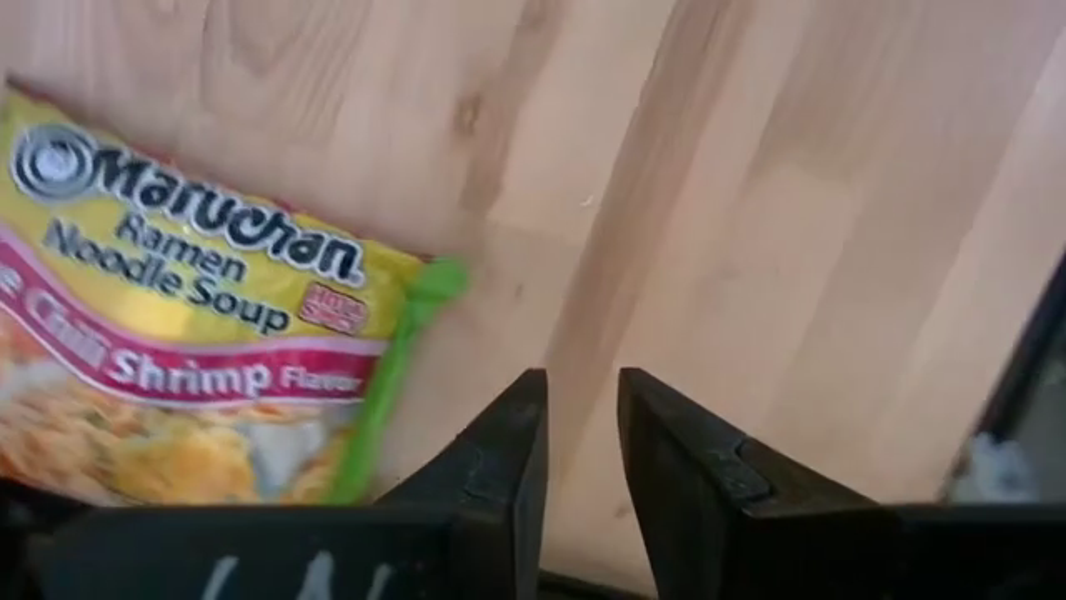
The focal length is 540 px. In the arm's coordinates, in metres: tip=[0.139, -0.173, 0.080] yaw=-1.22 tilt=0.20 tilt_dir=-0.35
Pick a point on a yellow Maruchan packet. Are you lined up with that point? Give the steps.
Yellow Maruchan packet: at (205, 315)
Spot straight below the gripper: (534, 311)
Offset right in the picture ≈ -0.095 m
Offset up in the picture ≈ 0.009 m
Picture right, in the arm's axes = (cos(yaw), sin(yaw)) = (cos(-1.22), sin(-1.22)) = (0.344, -0.939)
Picture up, in the arm's axes = (-sin(yaw), cos(yaw)) = (0.939, 0.344)
Move = offset right * picture right + offset up * picture up = -0.095 * (0.344, -0.939) + 0.009 * (0.939, 0.344) = (-0.024, 0.092) m
New position = tip + move = (0.139, -0.173) + (-0.024, 0.092) = (0.115, -0.081) m
Length of the move = sqrt((-0.024)^2 + 0.092^2) = 0.095 m
Lined up (within 0.02 m)? 0.095 >= 0.02, so no
